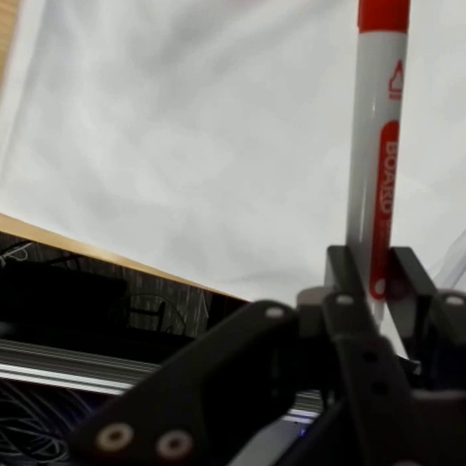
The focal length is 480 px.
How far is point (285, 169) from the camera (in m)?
0.295
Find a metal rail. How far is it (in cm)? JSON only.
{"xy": [55, 379], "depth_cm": 45.5}
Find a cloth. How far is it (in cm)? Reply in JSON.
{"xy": [182, 155], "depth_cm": 29.0}
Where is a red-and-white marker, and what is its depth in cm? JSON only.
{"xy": [376, 150], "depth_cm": 15.0}
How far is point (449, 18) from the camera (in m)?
0.230
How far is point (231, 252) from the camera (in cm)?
34.6
